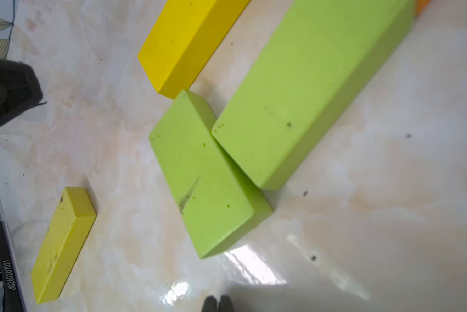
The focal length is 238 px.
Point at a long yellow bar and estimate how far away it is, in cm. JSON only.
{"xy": [63, 244], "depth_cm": 16.5}
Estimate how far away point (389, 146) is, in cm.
7.0
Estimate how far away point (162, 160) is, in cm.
10.5
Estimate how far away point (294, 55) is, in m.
0.074
